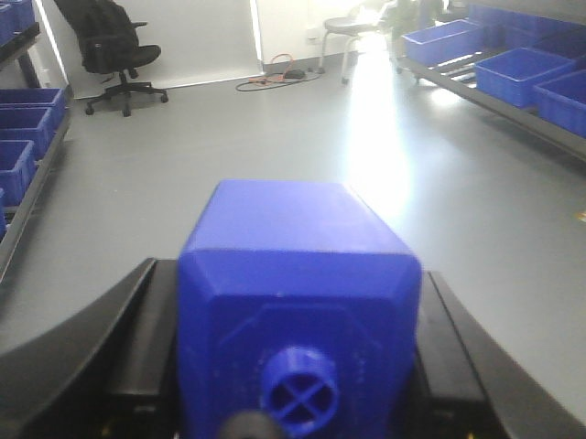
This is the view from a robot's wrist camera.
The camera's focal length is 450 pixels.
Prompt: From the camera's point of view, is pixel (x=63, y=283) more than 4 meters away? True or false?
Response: False

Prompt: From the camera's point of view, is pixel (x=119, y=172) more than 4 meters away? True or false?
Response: False

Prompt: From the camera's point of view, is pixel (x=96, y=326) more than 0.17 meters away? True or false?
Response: False

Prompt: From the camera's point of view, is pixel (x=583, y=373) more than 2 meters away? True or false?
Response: False

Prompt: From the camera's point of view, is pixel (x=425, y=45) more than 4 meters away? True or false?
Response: False

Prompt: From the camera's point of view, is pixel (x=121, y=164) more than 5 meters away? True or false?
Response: False

